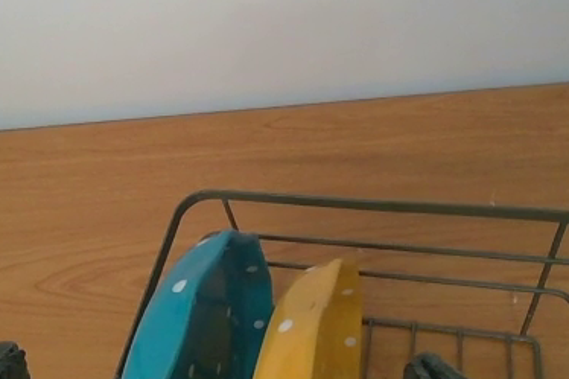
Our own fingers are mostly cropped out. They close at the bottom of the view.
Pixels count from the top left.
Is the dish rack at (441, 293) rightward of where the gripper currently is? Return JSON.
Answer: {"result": true}
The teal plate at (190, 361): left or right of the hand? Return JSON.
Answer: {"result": "left"}
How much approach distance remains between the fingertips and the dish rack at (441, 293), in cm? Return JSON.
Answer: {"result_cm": 27.0}
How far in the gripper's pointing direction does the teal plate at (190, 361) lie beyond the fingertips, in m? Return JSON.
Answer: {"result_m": 0.123}
